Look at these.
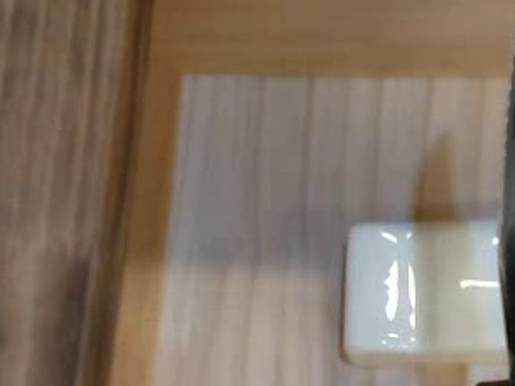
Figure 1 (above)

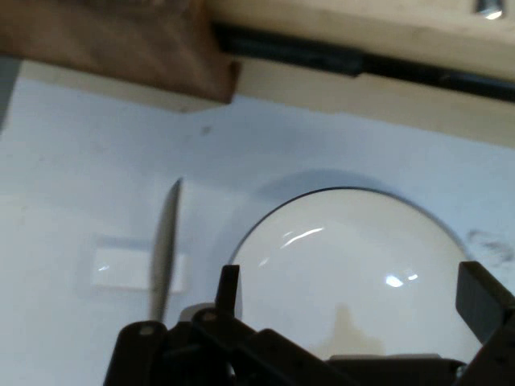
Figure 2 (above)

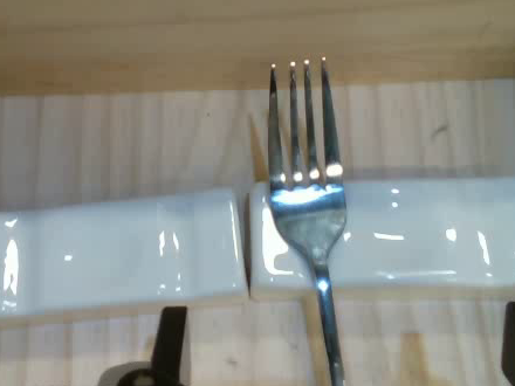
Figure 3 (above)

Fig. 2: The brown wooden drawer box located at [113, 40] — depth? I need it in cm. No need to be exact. Approximately 34 centimeters.
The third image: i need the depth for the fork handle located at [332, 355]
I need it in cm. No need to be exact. Approximately 25 centimeters.
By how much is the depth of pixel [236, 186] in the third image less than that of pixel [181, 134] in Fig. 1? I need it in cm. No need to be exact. 7 centimeters.
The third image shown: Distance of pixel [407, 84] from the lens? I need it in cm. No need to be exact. Approximately 29 centimeters.
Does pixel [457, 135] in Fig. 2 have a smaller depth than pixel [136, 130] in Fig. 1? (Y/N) N.
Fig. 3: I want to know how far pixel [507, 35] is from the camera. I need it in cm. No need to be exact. Approximately 26 centimeters.
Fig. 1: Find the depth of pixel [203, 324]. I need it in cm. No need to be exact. Approximately 33 centimeters.
